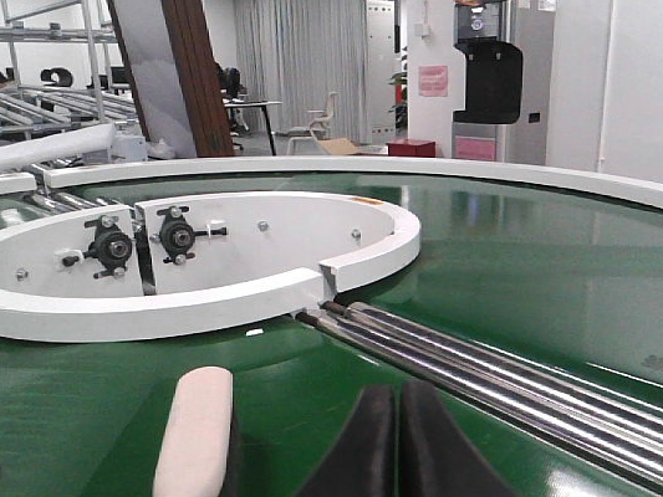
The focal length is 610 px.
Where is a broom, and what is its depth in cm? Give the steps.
Location: (192, 456)
Endpoints: (155, 476), (218, 495)
Size in pixels = √((218 − 155)² + (495 − 476)²) = 66 px
True size ≈ 3.6 cm
Distance = focal length × true size / size in pixels = 610 × 3.6 / 66 = 33.3 cm
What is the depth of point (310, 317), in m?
0.68
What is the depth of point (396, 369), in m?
0.56
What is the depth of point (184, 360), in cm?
57.7
